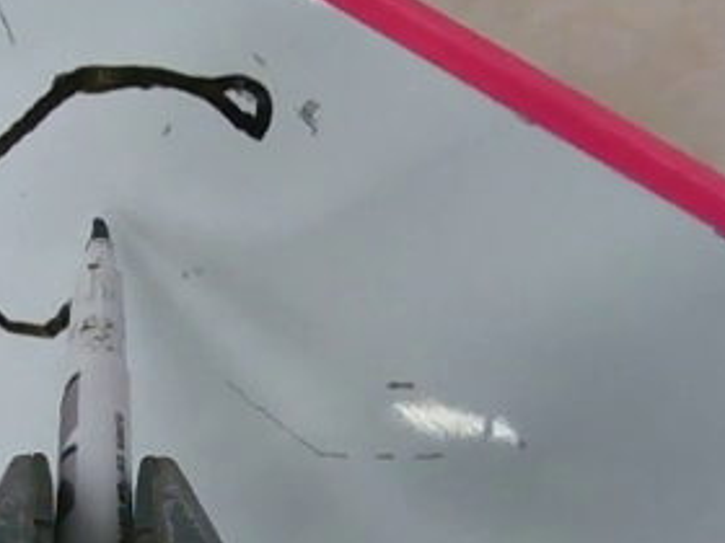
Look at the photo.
Q1. Estimate how far the surface at x=19, y=182 lies from the surface at x=306, y=407 in the physical scene. Give it in millimetres. A rough figure will do.
A1. It's about 64 mm.

Q2. Pick the nearer of the surface at x=306, y=407 and the surface at x=425, y=109.
A2. The surface at x=425, y=109, by the look of it.

Q3. Distance of the surface at x=425, y=109 relative to the surface at x=501, y=508 in millimetres? A rough figure will do.
A3. ~68 mm

Q4. Can you tell how far the surface at x=60, y=91 is from the camera in millimetres? A rough figure will do.
A4. I'd say 183 mm.

Q5. Find the depth of the surface at x=545, y=368. Give it in millimetres. A rough figure will do.
A5. I'd estimate 180 mm.

